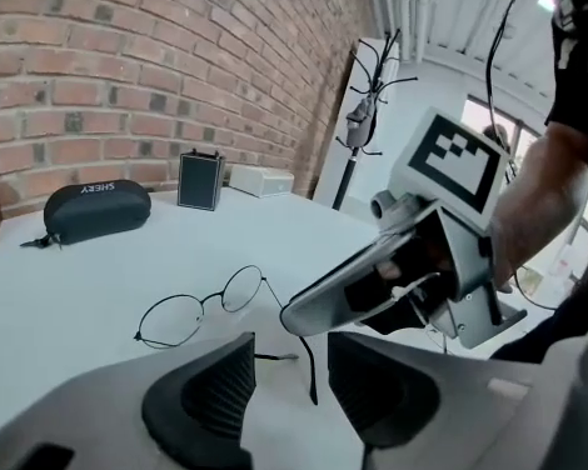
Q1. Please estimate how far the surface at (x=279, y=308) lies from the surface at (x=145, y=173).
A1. 48.5 cm.

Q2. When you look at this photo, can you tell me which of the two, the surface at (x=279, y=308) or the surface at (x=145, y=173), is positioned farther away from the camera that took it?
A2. The surface at (x=145, y=173).

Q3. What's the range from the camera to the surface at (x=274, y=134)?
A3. 80.9 cm.

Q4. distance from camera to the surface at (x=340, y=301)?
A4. 11.6 cm.

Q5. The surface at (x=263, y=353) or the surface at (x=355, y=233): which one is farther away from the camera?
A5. The surface at (x=355, y=233).

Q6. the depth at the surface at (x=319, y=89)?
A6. 95.6 cm.

